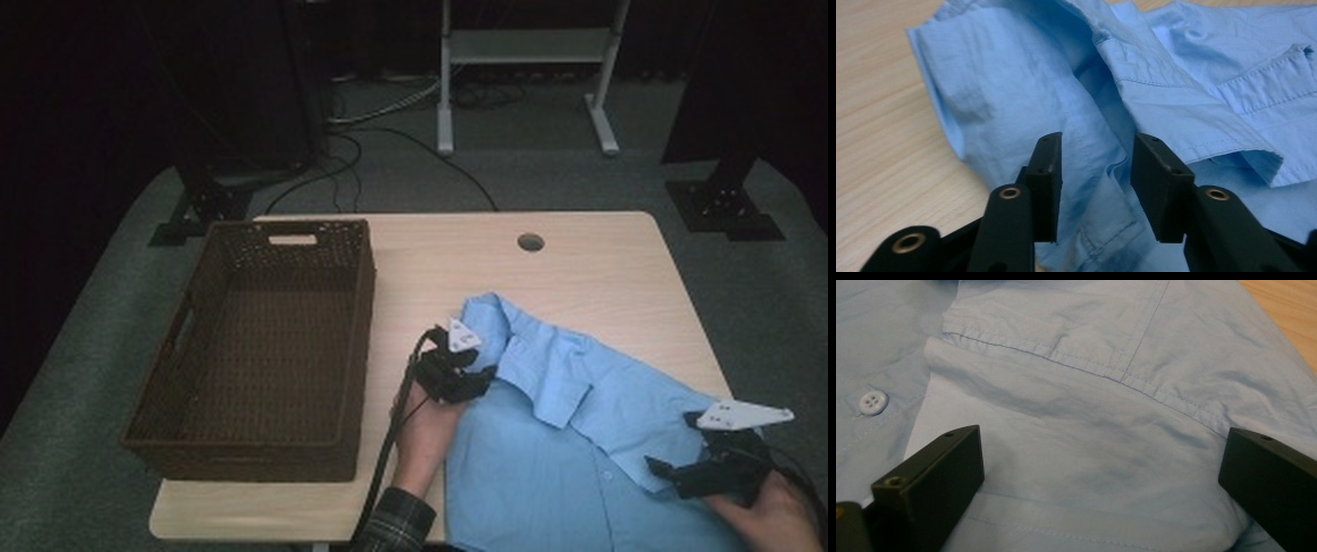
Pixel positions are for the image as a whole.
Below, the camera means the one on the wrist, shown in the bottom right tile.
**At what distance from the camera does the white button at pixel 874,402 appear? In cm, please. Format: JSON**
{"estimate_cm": 10.6}

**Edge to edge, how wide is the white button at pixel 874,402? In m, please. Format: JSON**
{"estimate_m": 0.013}

